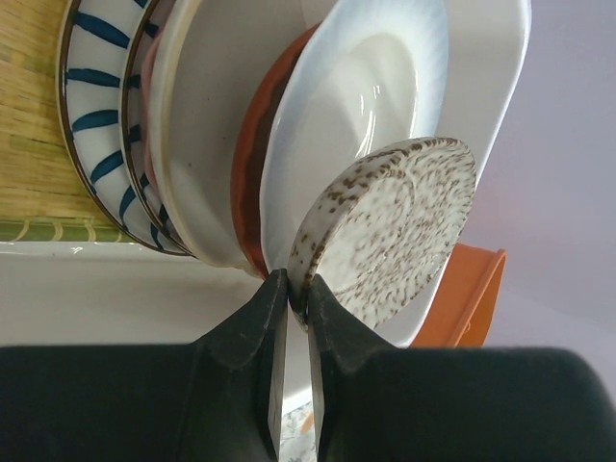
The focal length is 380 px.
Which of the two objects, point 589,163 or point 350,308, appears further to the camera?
point 589,163

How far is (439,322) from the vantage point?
22.04 inches

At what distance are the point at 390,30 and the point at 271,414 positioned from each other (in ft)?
0.600

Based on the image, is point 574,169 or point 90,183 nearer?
point 90,183

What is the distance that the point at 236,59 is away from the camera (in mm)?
188

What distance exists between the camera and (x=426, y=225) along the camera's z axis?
208 mm

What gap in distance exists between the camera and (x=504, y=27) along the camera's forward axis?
0.906 feet

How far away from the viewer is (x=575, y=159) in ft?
1.533

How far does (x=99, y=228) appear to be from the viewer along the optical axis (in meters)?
0.210

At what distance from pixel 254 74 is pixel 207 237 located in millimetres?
90

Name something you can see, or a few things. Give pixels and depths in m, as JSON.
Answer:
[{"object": "yellow bamboo mat", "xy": [34, 135], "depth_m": 0.166}, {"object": "small white plate", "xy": [361, 96], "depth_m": 0.227}, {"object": "cream plate", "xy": [197, 115], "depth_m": 0.189}, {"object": "red-brown plate", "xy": [248, 192], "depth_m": 0.178}, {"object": "speckled plate", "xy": [395, 232], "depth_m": 0.186}]

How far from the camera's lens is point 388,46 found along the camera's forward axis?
19.9 centimetres

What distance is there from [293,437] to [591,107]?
614mm

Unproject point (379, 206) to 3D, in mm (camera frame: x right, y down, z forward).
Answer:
(34, -12, 162)

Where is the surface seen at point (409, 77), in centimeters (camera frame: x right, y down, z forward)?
(6.6, -9.5, 22.6)

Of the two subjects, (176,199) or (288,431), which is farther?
(288,431)

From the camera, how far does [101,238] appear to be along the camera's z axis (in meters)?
0.214

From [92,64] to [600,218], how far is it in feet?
2.121
